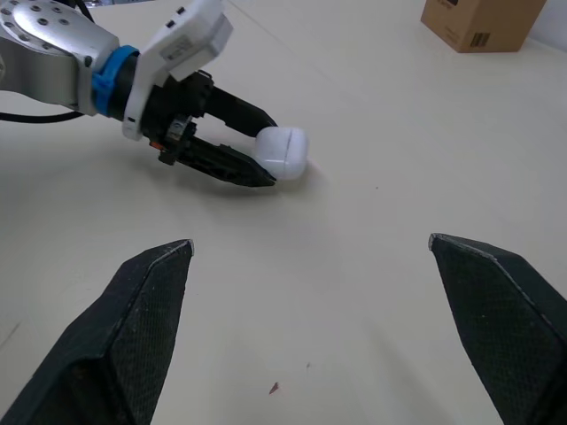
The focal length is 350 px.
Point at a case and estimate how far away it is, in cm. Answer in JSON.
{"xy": [283, 151], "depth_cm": 27.2}
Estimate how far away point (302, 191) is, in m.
0.28
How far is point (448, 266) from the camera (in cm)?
9.4
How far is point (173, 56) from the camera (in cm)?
21.0
